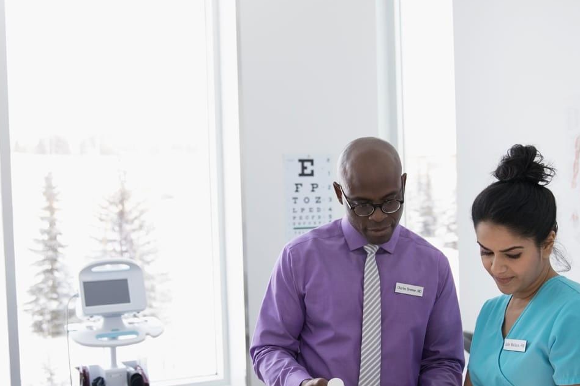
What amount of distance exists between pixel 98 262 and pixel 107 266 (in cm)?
32

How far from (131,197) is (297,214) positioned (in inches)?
36.3

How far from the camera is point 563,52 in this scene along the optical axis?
2918mm

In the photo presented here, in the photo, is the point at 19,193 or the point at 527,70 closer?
the point at 527,70

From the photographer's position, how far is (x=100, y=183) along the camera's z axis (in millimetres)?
3872

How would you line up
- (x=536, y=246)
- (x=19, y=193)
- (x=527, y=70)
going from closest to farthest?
(x=536, y=246) → (x=527, y=70) → (x=19, y=193)

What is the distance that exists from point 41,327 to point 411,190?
2.19m

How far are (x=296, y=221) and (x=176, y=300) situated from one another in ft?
2.76

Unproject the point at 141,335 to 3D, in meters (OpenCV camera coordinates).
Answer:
(-0.68, 0.66, 3.24)

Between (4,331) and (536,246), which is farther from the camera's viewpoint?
(4,331)

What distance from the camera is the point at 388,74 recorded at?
4270 mm

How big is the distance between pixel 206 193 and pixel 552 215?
280 cm

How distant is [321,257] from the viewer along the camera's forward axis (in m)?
1.81

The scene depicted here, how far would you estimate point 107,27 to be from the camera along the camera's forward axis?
3932 millimetres

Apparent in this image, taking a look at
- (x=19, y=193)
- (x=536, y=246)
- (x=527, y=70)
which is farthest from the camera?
(x=19, y=193)

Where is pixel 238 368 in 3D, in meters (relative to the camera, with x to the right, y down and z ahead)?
(-0.28, 0.98, 3.85)

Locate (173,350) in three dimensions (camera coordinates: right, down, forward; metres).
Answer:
(-0.66, 0.90, 3.98)

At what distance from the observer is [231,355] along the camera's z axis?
3982mm

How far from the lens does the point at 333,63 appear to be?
391 centimetres

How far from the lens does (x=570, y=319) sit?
1353 millimetres

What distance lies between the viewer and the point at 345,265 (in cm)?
179

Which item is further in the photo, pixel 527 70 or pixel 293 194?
pixel 293 194

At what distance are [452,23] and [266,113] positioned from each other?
1.16 metres
